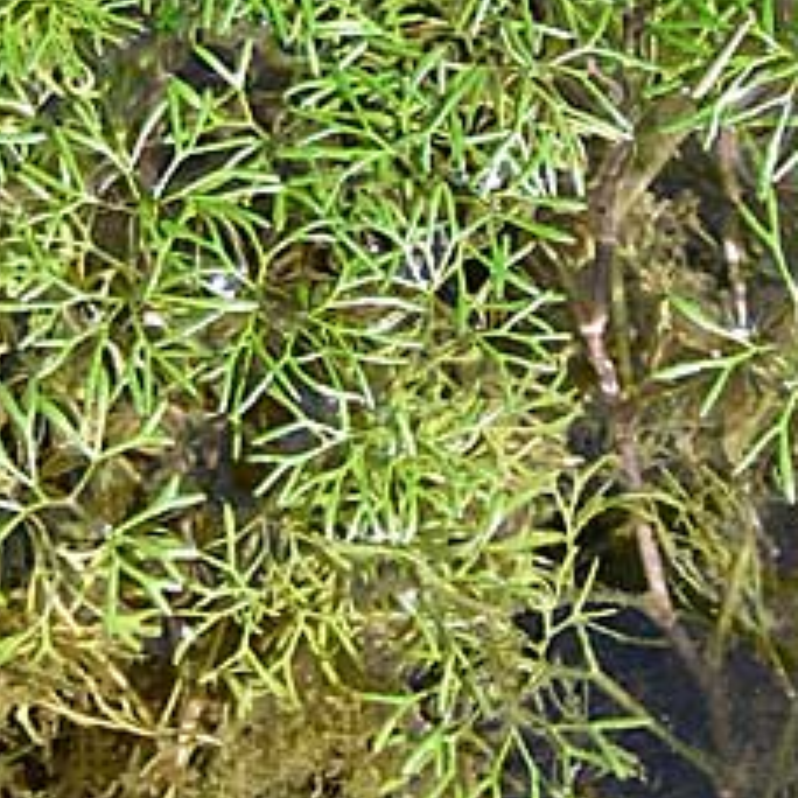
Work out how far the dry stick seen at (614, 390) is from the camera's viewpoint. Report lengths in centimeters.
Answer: 77.2 centimeters
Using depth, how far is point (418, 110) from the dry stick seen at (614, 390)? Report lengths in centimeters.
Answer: 10.1 centimeters
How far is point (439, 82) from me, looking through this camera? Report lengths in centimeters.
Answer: 70.8 centimeters
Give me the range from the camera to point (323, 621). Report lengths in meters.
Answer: 0.730 meters
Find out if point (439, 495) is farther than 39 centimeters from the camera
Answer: yes
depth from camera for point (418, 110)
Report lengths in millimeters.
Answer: 703 millimeters
